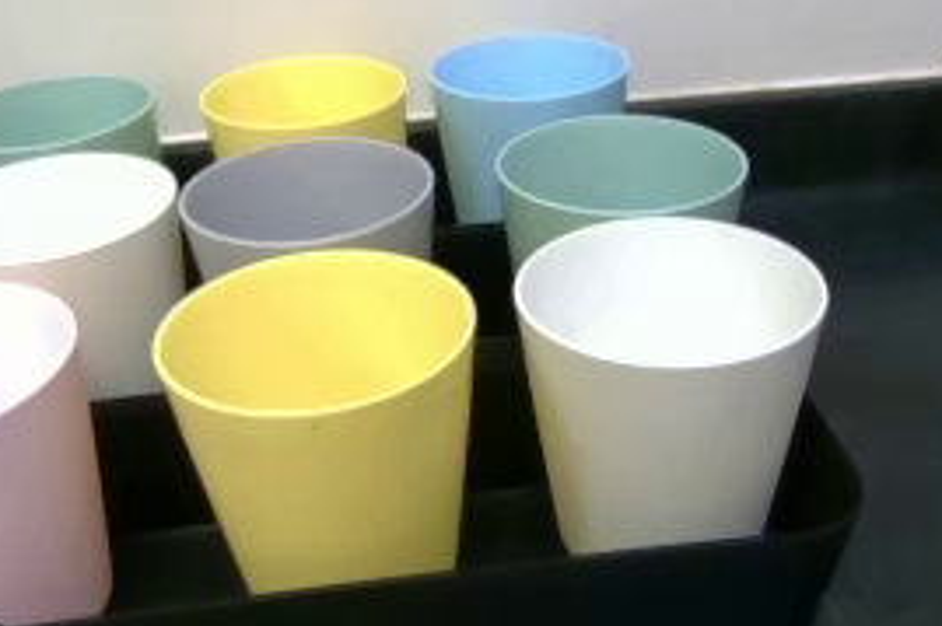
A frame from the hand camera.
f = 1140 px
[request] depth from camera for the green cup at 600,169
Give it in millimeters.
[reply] 373 millimeters
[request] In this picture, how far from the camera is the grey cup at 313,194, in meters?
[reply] 0.368 meters
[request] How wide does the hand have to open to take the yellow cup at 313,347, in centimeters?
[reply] 6.4 centimeters
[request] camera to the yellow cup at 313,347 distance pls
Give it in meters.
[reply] 0.302 meters
